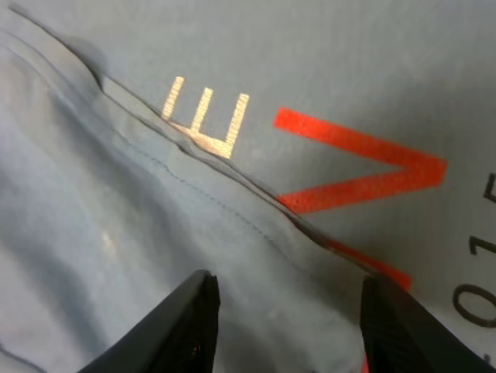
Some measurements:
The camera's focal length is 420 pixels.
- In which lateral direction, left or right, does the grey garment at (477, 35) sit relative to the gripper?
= right
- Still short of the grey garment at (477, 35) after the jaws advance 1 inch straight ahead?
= yes
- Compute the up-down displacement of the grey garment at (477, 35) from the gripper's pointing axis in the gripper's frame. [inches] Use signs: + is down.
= -1.9
